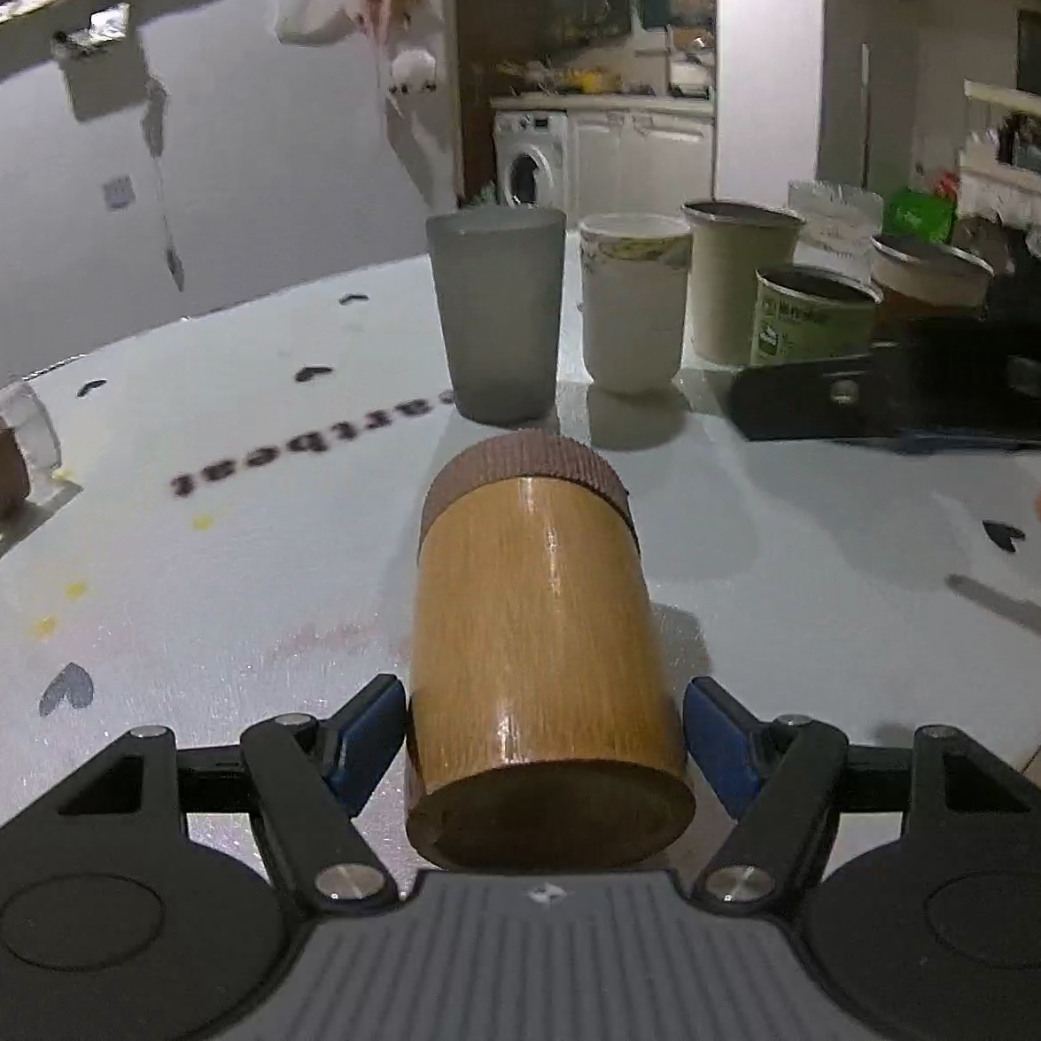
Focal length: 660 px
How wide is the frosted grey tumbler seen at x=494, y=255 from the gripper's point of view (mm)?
Something like 65mm.
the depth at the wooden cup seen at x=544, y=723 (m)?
It's about 0.116m away.
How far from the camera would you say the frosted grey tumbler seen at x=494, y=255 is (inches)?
Roughly 12.0in.
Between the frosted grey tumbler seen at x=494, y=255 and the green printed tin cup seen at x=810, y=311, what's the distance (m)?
I get 0.163m.
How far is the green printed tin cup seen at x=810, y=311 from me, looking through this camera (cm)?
30.7cm or so.
